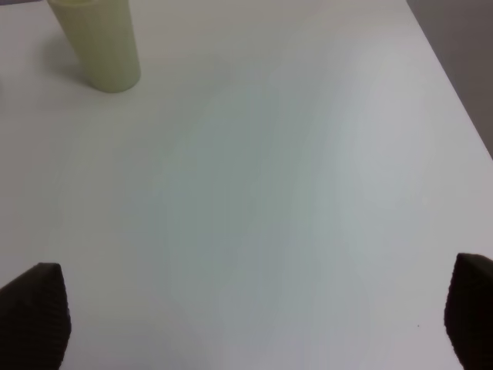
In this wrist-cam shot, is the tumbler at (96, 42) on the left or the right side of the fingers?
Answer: Left
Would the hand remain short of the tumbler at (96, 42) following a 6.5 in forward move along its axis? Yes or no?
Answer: Yes
